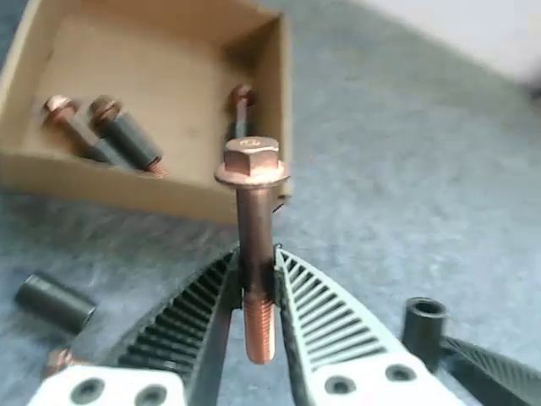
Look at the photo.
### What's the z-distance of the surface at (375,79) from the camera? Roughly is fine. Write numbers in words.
three hundred ninety-two millimetres

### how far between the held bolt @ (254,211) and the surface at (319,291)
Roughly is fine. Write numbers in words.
twenty-eight millimetres

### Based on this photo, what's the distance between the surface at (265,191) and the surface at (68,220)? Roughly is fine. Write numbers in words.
one hundred fifty-three millimetres

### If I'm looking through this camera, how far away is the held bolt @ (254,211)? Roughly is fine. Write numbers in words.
one hundred eight millimetres

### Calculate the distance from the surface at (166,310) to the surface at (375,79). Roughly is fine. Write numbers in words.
three hundred fifty-seven millimetres

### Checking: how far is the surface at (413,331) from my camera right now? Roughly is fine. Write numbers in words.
one hundred sixty-six millimetres

